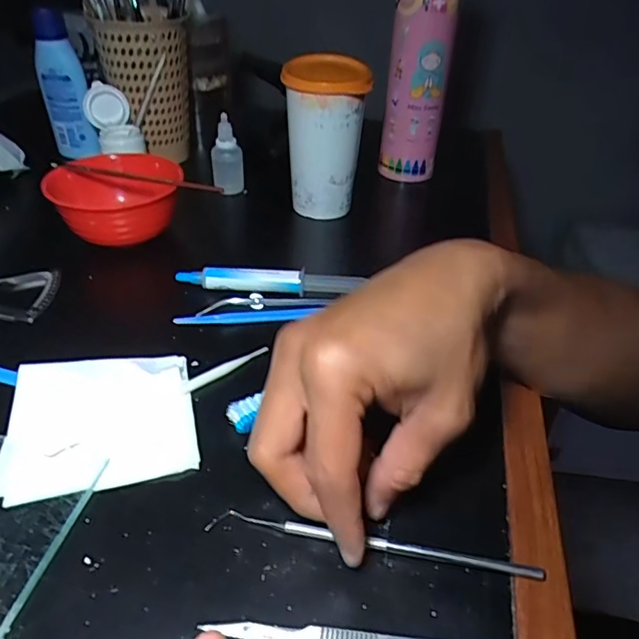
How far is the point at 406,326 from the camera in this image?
21.8cm

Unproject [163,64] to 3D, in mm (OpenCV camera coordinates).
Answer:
(-152, -248, 526)

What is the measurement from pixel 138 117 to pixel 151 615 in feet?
1.568

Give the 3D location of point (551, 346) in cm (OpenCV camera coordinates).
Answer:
(12.6, 1.5, 29.4)

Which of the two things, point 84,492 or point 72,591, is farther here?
point 84,492

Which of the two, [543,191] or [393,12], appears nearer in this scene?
[393,12]

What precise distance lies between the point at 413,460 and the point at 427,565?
2.08 inches

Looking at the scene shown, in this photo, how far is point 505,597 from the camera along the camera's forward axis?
0.236 meters

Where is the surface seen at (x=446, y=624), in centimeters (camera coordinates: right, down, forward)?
(5.3, 12.8, 22.8)

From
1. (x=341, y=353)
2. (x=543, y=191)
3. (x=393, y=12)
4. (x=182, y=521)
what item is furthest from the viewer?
(x=543, y=191)

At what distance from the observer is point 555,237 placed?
1053mm

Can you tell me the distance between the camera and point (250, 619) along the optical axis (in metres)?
0.226

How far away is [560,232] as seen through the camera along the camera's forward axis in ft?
3.428

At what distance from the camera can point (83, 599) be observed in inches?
9.10

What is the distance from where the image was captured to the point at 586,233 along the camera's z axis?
3.492ft

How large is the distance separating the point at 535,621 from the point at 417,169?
1.491ft

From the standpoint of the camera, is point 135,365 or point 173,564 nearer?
point 173,564

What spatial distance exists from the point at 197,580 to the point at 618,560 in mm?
1120

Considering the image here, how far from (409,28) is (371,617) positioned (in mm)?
470

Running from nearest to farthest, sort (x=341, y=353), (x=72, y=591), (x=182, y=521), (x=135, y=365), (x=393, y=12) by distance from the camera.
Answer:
(x=341, y=353), (x=72, y=591), (x=182, y=521), (x=135, y=365), (x=393, y=12)

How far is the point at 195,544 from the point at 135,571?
27 millimetres

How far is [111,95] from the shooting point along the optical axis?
1.747ft

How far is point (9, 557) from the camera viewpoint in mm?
240
